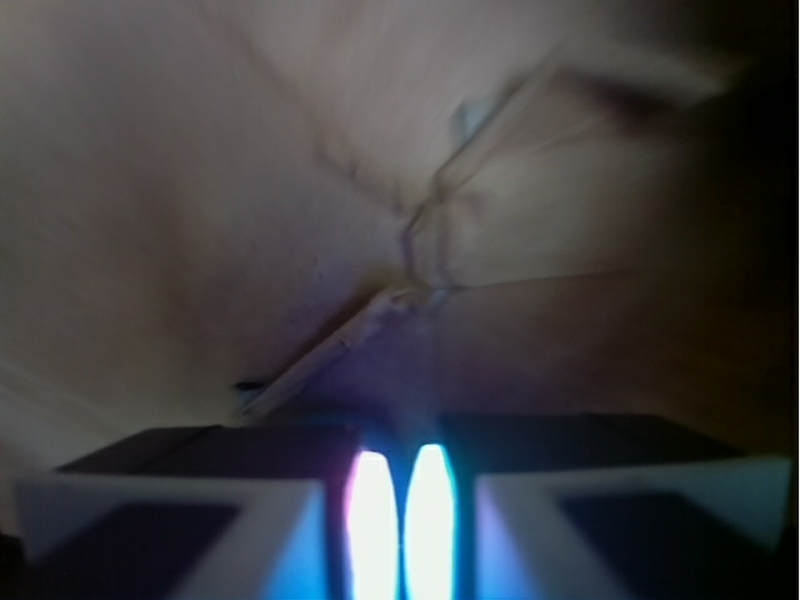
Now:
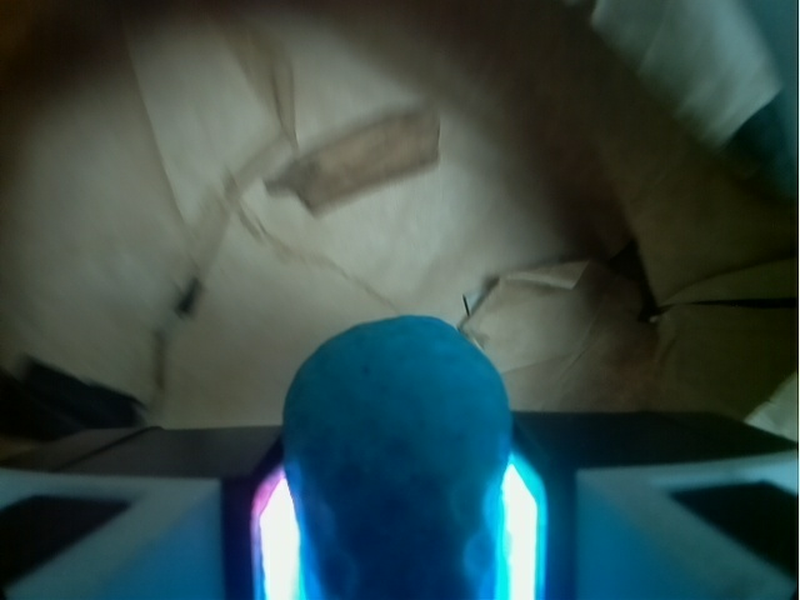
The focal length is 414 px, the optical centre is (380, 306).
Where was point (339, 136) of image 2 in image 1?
out of view
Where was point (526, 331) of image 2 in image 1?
[564, 213]
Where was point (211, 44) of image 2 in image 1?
out of view
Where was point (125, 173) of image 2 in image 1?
out of view
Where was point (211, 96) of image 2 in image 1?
out of view
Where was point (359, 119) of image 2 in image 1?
out of view
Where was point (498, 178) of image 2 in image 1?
out of view
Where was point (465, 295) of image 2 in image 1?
[458, 114]
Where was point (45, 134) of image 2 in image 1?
out of view
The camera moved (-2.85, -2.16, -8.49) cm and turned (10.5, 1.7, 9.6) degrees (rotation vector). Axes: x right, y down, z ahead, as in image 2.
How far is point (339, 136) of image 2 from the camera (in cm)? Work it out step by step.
In image 1: out of view, so can't triangulate
Estimated depth ≈ 15.3 cm
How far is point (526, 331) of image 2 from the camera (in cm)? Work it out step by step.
In image 1: (564, 213)
Lens distortion: small
Without the rotation = (564, 213) rotated by (-10.5, -1.7, -9.6) degrees = (533, 264)
Shift in y = 264 − 331 = -67 px
Pixels from centre = 264 − 306 = -42 px
Depth = (focal length × move down − pixels from centre × move ahead) ÷ shift = (414 × (-2.16) − (-42) × (-8.49)) ÷ (-67) = (-894.24 − 356.58) ÷ (-67) = -1250.82 ÷ (-67) = 18.7 cm
